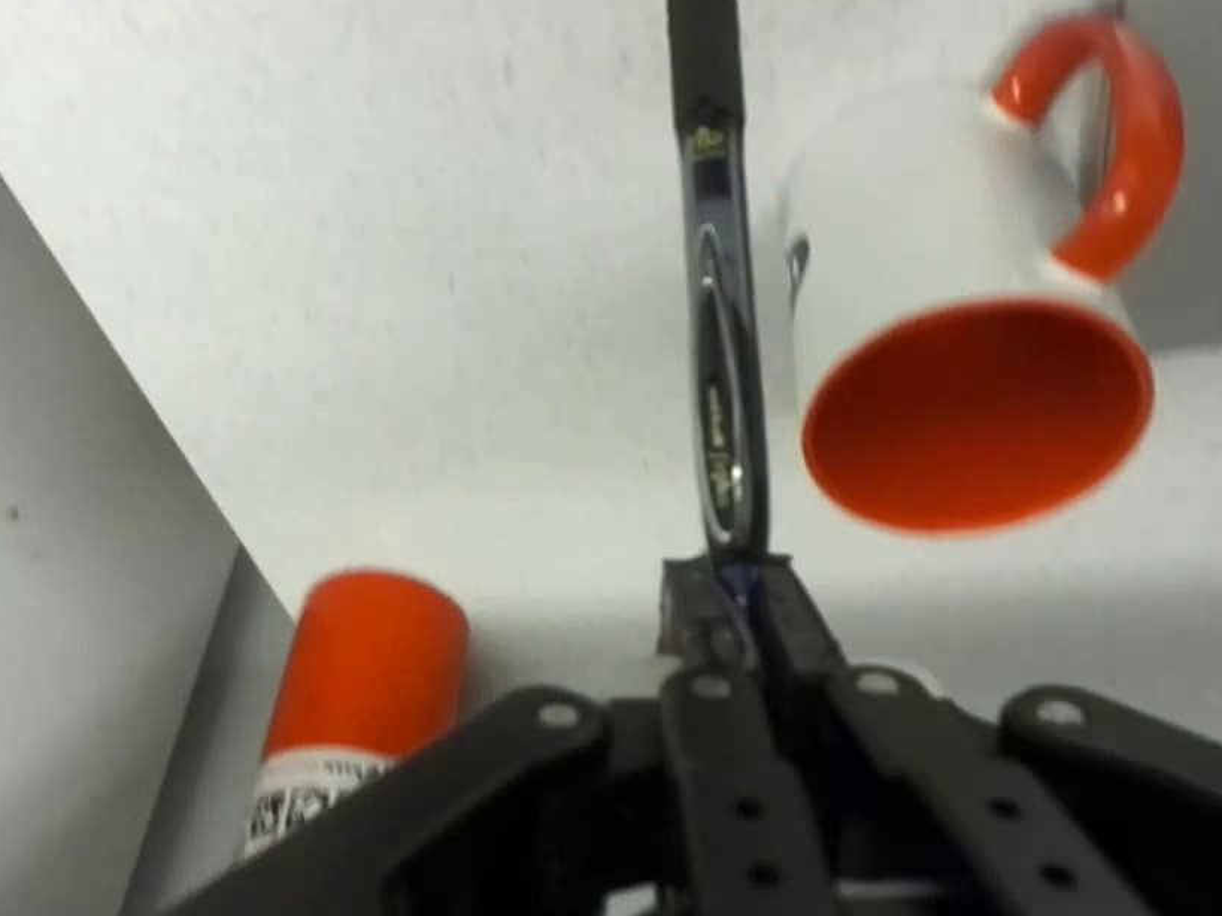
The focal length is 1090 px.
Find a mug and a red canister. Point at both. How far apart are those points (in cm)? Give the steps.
Mug: at (928, 230), depth ~ 27.0 cm
Red canister: at (384, 664), depth ~ 48.6 cm
Difference in the image plane ~ 21.4 cm
Depth difference = 48.6 - 27.0 = 21.6 cm
Straight-line distance = sqrt(difference in the image plane**2 + depth difference**2) = sqrt(21.4**2 + 21.6**2) = 30.4 cm
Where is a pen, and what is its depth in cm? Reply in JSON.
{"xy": [721, 303], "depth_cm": 16.4}
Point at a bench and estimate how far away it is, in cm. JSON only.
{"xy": [458, 261], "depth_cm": 37.7}
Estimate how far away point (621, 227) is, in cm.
35.9
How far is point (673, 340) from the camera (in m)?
0.393
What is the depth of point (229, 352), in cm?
42.1
